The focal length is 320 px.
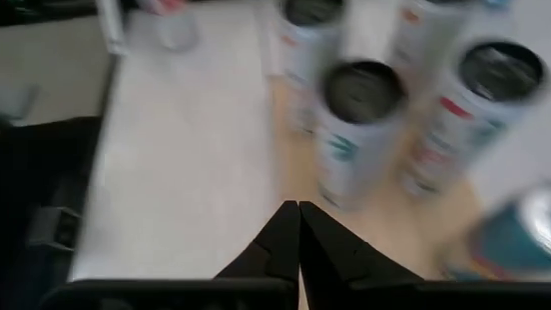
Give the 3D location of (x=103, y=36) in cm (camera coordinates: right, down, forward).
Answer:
(-34.2, -23.4, 63.2)

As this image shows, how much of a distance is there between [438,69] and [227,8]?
1.369 feet

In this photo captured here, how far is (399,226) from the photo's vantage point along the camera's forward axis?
32.1 cm

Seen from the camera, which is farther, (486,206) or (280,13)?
(486,206)

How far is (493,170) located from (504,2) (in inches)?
11.73

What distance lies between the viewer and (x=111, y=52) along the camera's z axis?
1.832 feet

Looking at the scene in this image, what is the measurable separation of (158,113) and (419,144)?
360 mm

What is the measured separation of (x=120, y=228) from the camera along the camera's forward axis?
39.0 centimetres

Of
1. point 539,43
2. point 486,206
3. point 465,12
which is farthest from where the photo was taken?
point 539,43

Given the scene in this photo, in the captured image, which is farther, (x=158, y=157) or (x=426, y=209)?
(x=158, y=157)

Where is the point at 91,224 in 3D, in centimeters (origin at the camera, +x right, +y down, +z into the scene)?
(-23.1, 8.7, 39.6)

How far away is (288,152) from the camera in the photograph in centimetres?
37.4

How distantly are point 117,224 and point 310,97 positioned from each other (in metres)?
0.282

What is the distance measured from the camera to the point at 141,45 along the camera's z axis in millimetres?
554

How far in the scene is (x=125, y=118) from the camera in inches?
18.76

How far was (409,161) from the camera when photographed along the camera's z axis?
1.009 ft

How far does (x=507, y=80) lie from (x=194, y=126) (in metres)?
0.364

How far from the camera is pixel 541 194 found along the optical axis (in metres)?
0.193

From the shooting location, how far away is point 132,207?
403 millimetres

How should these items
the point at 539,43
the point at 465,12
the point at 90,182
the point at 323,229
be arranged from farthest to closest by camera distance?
the point at 539,43
the point at 90,182
the point at 465,12
the point at 323,229

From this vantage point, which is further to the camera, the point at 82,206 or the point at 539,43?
the point at 539,43

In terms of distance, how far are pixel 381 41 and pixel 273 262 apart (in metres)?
0.518

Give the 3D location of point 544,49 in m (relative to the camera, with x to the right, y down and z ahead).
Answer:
(0.391, -0.153, 0.476)
